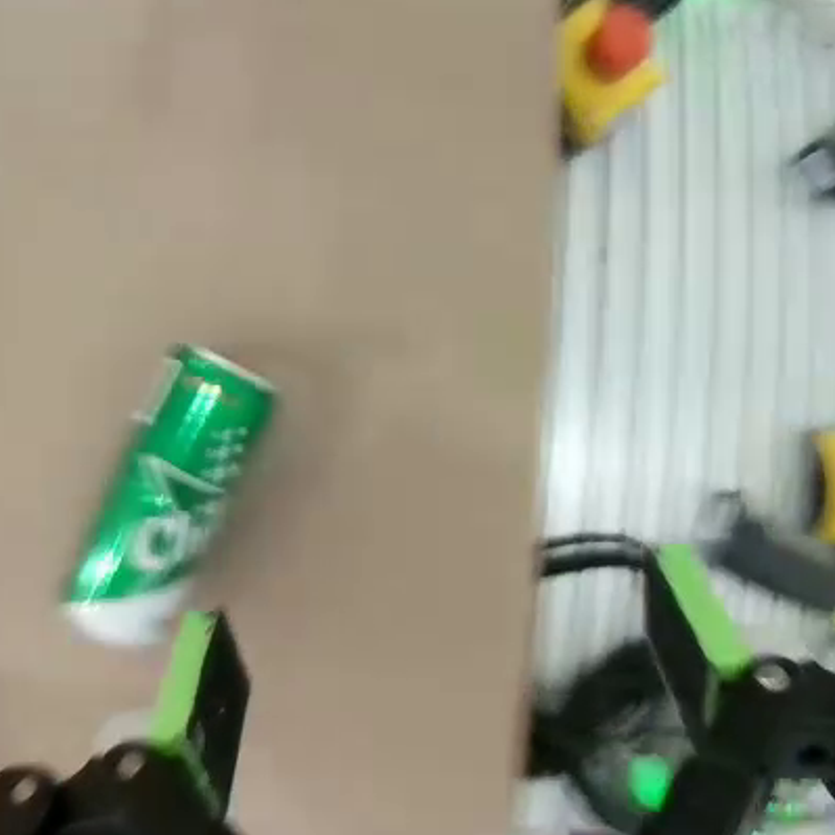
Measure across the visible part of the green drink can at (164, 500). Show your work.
Actual span ≈ 4.8 cm
Edges: (114, 478), (217, 524)
Span in pixels = √((217 − 114)² + (524 − 478)²) = 113 px
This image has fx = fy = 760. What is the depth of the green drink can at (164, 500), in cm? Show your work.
Depth = focal length × actual span / span in pixels = 760 × 4.8 / 113 = 32.3 cm
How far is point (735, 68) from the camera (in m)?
0.542
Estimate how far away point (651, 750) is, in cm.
45.6
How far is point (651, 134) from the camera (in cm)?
52.6
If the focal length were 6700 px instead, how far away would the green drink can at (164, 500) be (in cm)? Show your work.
Depth = focal length × actual span / span in pixels = 6700 × 4.8 / 113 = 284.6 cm
